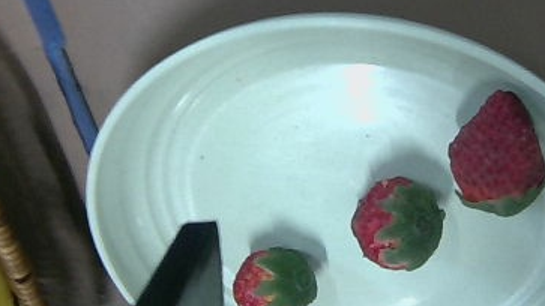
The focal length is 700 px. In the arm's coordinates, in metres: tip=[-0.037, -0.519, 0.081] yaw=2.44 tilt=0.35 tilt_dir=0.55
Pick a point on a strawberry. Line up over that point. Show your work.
Strawberry: pixel (496, 158)
Spot straight below the gripper: (445, 72)
Gap right in the image ≈ 0.016 m
Gap up in the image ≈ -0.016 m
Image right, in the arm's axes = (cos(yaw), sin(yaw)) = (cos(2.44), sin(2.44)) = (-0.764, 0.645)
Image up, in the arm's axes = (-sin(yaw), cos(yaw)) = (-0.645, -0.764)
Move = gap right · image right + gap up · image up = 0.016 · (-0.764, 0.645) + (-0.016) · (-0.645, -0.764) = (-0.002, 0.023) m
New position = tip + move = (-0.037, -0.519) + (-0.002, 0.023) = (-0.039, -0.496) m
Distance to move = √((-0.002)² + 0.023²) = 0.023 m
Lined up before the move (within 0.02 m)? 0.023 ≥ 0.02, so no
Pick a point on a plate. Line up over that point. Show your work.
Plate: pixel (266, 126)
Spot straight below the gripper: (445, 72)
Gap right in the image ≈ -0.063 m
Gap up in the image ≈ -0.031 m
Image right, in the arm's axes = (cos(yaw), sin(yaw)) = (cos(2.44), sin(2.44)) = (-0.764, 0.645)
Image up, in the arm's axes = (-sin(yaw), cos(yaw)) = (-0.645, -0.764)
Move = gap right · image right + gap up · image up = -0.063 · (-0.764, 0.645) + (-0.031) · (-0.645, -0.764) = (0.068, -0.017) m
New position = tip + move = (-0.037, -0.519) + (0.068, -0.017) = (0.031, -0.536) m
Distance to move = √(0.068² + (-0.017)²) = 0.070 m
Lined up before the move (within 0.02 m)? 0.070 ≥ 0.02, so no
